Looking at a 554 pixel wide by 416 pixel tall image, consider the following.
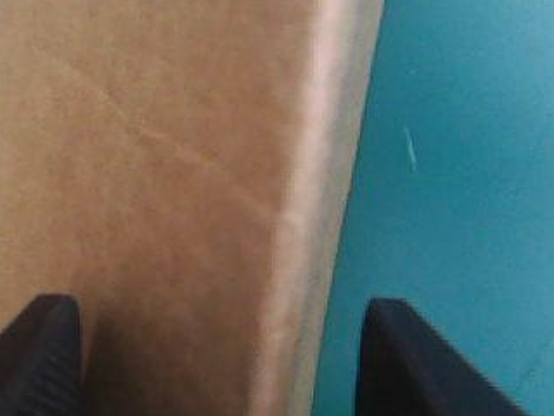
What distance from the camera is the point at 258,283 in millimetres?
96

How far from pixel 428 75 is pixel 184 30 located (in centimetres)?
8.8

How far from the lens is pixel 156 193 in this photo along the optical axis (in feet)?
0.370

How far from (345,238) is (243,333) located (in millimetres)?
97

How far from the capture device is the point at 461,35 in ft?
0.584

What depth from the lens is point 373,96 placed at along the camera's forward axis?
0.185 meters

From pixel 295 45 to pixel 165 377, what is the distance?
0.049m

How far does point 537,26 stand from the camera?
175mm

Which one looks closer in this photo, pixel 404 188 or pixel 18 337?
pixel 18 337

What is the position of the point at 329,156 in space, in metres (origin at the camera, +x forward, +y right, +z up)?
(0.092, 0.006, 0.006)

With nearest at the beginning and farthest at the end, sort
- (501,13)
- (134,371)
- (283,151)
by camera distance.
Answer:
(283,151)
(134,371)
(501,13)

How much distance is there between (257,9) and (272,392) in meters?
0.043

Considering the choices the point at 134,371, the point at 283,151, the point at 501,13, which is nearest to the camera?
the point at 283,151

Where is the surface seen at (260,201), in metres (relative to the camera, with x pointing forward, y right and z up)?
(0.095, -0.002, 0.001)

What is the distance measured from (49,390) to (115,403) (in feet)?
0.082

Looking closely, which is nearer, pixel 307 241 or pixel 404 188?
pixel 307 241

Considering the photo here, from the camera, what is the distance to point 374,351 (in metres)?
0.113

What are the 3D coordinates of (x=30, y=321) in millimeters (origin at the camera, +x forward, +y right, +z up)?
(107, -31, -14)

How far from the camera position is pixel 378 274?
195 mm

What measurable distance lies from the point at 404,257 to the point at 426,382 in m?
0.096

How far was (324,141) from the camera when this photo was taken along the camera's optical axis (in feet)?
0.298

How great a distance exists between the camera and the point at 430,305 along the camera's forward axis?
19.4cm

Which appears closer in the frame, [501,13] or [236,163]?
[236,163]
